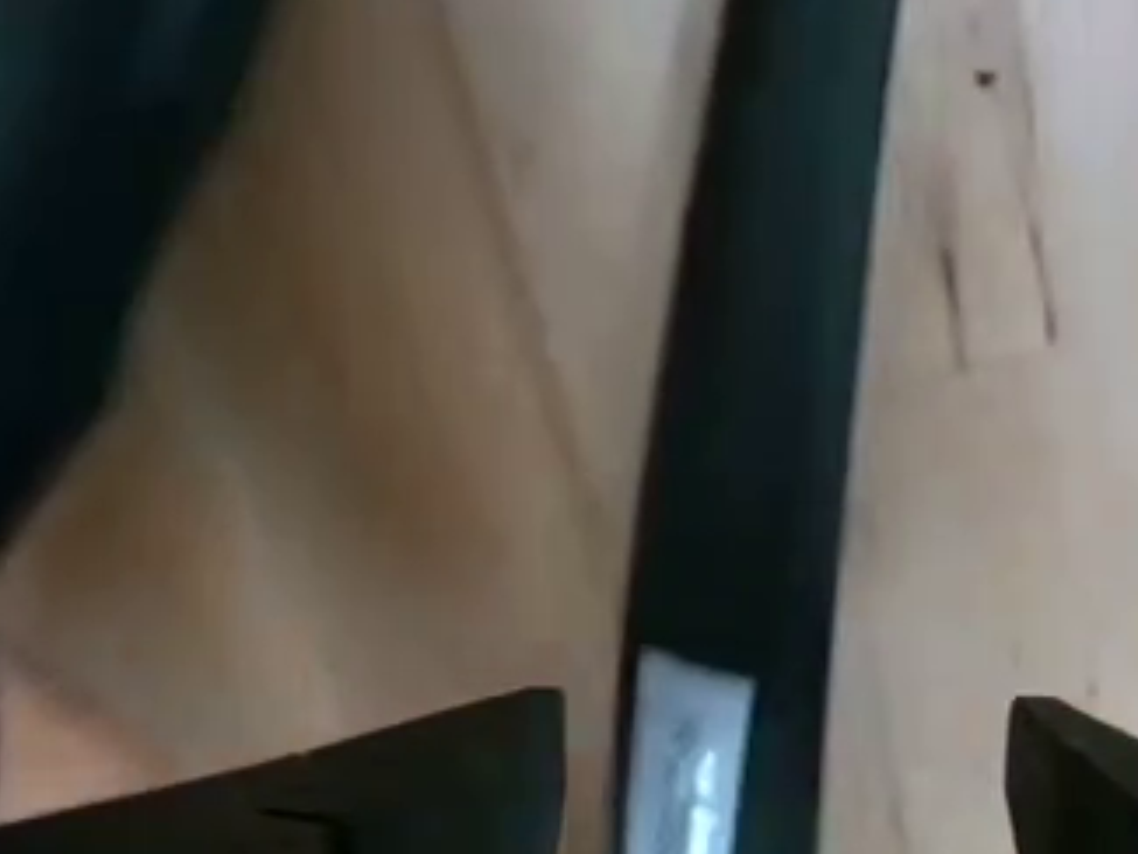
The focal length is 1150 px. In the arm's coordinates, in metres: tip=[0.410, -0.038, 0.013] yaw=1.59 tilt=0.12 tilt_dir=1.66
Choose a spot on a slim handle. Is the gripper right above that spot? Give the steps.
Slim handle: at (751, 439)
Where the gripper would land: (790, 740)
Offset right in the image: about -0.003 m
Offset up in the image: about 0.028 m
Image right, in the arm's axes = (cos(yaw), sin(yaw)) = (cos(1.59), sin(1.59)) = (-0.019, 1.000)
Image up, in the arm's axes = (-sin(yaw), cos(yaw)) = (-1.000, -0.019)
Move = offset right * image right + offset up * image up = -0.003 * (-0.019, 1.000) + 0.028 * (-1.000, -0.019) = (-0.028, -0.004) m
Goal = tip + move = (0.410, -0.038) + (-0.028, -0.004) = (0.382, -0.042) m
Length of the move = sqrt((-0.028)^2 + (-0.004)^2) = 0.028 m
Lined up (within 0.02 m)? 0.028 >= 0.02, so no
